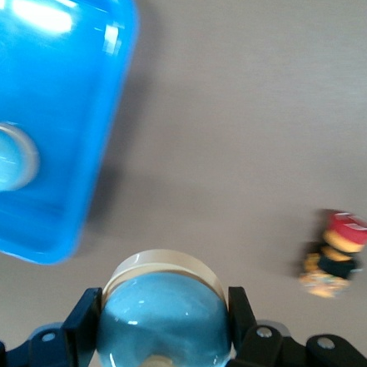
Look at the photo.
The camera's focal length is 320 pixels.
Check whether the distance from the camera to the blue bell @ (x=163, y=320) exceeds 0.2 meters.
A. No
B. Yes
A
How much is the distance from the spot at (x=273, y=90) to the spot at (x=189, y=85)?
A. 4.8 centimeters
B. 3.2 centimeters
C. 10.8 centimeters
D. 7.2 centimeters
D
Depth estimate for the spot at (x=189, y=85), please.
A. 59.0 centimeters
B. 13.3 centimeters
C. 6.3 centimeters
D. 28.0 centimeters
D
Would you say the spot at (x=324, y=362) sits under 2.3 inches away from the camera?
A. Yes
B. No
B
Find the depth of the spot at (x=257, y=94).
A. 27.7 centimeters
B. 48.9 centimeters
A
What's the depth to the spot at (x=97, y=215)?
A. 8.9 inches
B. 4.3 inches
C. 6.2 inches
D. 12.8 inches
D
